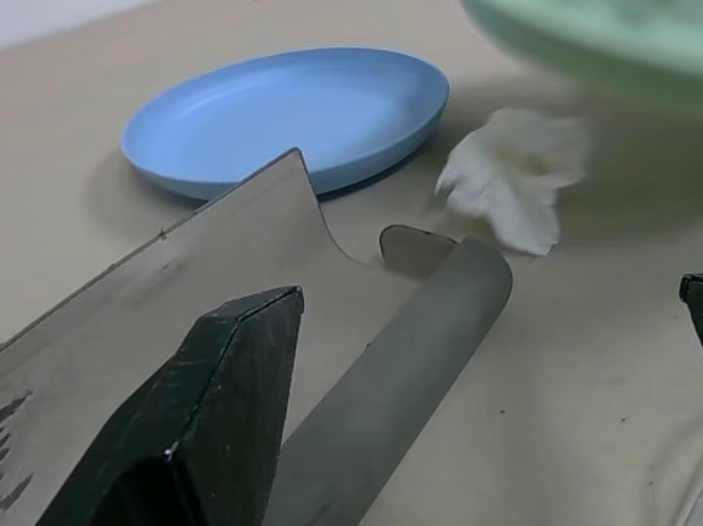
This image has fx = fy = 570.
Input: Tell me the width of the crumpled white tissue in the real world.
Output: 5.2 centimeters
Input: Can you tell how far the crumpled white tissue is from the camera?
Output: 25.6 centimeters
